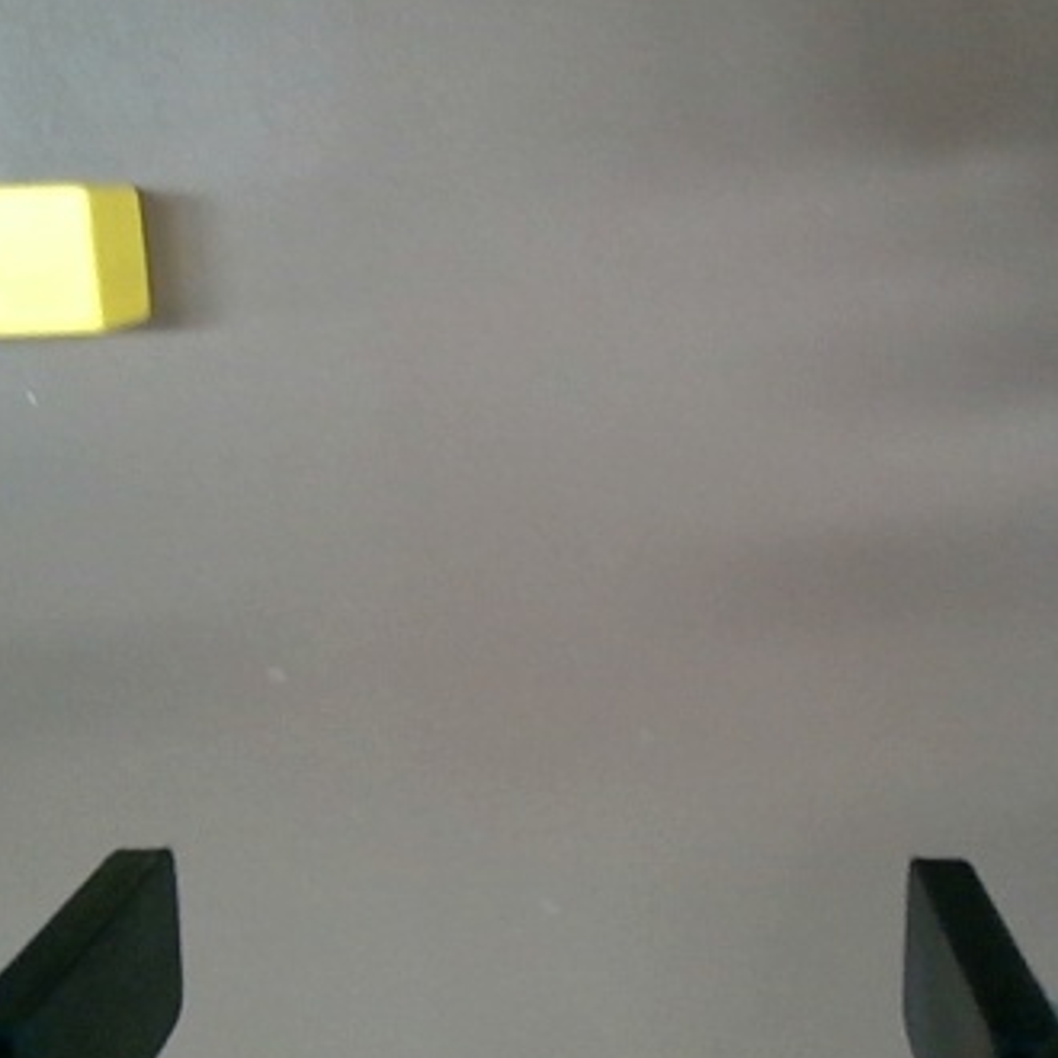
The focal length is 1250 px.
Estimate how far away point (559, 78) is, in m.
0.46
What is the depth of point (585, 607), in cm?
50.1
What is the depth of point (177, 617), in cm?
49.6
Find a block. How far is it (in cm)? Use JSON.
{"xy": [46, 258], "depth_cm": 41.4}
